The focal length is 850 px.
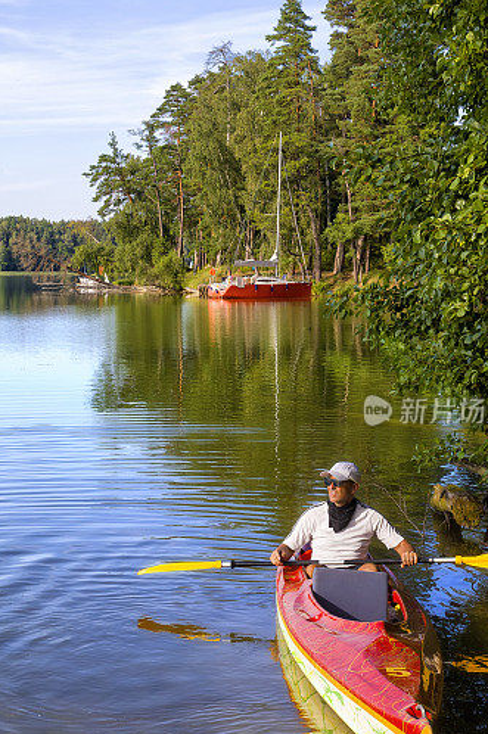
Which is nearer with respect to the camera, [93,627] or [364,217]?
[93,627]

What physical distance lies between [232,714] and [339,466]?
8.40ft

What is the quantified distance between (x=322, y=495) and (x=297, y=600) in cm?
597

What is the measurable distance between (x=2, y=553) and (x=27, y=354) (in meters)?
25.7

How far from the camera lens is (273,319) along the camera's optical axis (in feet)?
175

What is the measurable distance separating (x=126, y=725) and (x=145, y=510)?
6571 millimetres

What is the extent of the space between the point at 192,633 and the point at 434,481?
751cm

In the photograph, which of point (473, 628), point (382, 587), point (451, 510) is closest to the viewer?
point (382, 587)

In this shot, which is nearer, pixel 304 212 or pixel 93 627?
pixel 93 627

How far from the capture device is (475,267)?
8211mm

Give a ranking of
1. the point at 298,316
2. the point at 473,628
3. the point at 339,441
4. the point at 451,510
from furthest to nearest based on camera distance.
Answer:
the point at 298,316
the point at 339,441
the point at 451,510
the point at 473,628

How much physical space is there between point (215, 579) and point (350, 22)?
2742 inches

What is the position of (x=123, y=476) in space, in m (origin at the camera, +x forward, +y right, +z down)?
(15.53, -2.22, 2.02)

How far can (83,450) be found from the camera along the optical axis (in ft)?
57.8

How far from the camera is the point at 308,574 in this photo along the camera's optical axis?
30.9ft

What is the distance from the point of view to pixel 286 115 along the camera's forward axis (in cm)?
6876

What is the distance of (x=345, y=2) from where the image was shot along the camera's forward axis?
74074 millimetres

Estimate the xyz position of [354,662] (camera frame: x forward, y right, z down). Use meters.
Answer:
(6.88, 0.90, 2.40)

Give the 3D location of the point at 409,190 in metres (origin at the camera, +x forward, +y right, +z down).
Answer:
(9.63, 1.81, -1.93)

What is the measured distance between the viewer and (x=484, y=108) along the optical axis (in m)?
8.43

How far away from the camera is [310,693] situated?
304 inches

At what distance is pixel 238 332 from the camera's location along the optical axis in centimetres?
4487

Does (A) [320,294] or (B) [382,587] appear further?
(A) [320,294]
